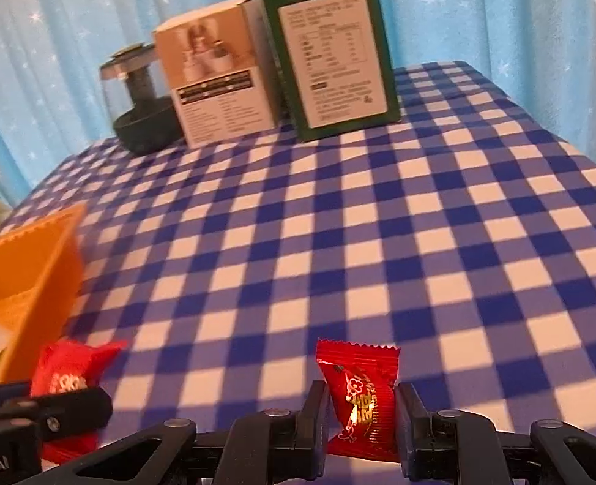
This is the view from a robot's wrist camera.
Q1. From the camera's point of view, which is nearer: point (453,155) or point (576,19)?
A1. It looks like point (453,155) is nearer.

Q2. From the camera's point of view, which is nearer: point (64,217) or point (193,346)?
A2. It looks like point (193,346) is nearer.

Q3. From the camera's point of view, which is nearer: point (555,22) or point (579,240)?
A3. It looks like point (579,240) is nearer.

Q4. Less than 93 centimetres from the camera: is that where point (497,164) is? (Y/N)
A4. Y.

